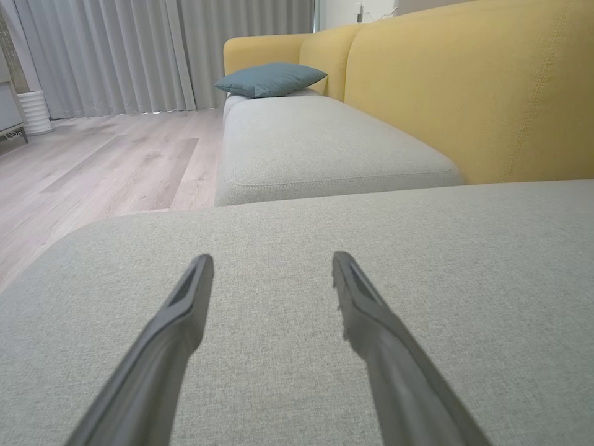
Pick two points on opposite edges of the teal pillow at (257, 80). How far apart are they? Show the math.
Real span ≈ 65.3 cm
Endpoints: (215, 84), (326, 76)
Span in the image = √((326 − 215)² + (84 − 76)²) = 111 px
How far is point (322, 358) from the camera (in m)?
0.22
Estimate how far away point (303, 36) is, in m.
2.54
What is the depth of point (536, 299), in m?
0.25
